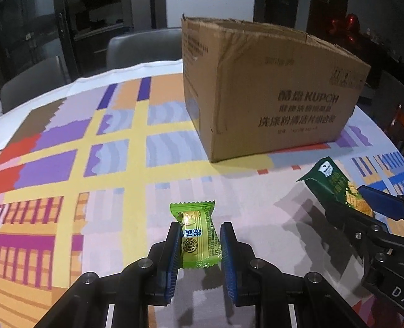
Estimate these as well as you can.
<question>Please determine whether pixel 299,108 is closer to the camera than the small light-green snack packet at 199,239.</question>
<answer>No</answer>
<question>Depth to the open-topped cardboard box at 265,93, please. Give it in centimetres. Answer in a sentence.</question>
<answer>The range from the camera to the open-topped cardboard box at 265,93 is 16.9 centimetres.</answer>
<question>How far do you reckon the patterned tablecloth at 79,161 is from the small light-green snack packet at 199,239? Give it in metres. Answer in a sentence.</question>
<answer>The distance separating the patterned tablecloth at 79,161 and the small light-green snack packet at 199,239 is roughly 0.221 metres.</answer>
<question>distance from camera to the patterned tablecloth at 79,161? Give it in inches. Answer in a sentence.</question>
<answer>In this image, the depth of the patterned tablecloth at 79,161 is roughly 9.2 inches.</answer>
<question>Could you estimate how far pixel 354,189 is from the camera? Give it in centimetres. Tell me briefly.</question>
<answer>The distance from the camera to pixel 354,189 is 12.7 centimetres.</answer>
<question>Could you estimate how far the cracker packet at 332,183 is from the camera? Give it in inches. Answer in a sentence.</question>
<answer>The distance from the camera to the cracker packet at 332,183 is 5.0 inches.</answer>
